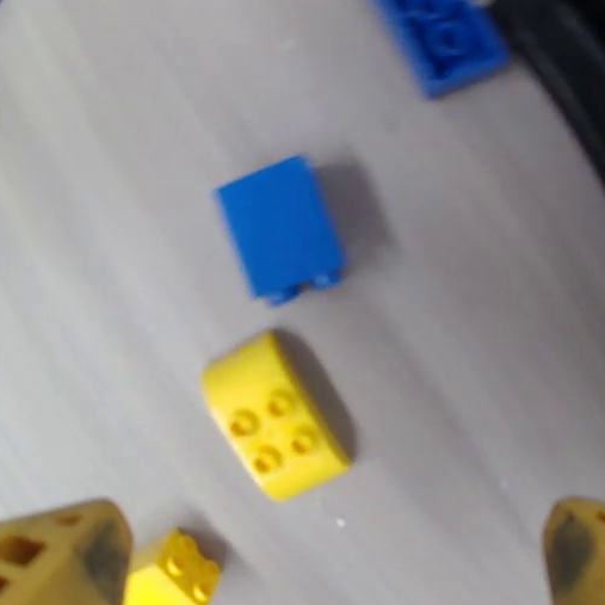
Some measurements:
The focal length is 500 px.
Question: Sweeping across the picture rightward, which of the blue brick at 451,44 or the yellow brick at 269,419 gets touched first?
[A] the yellow brick
[B] the blue brick
Answer: [A]

Question: Suppose the camera faces due south. Is the yellow brick at 269,419 on the east or west side of the blue brick at 451,44?
[A] west
[B] east
Answer: [B]

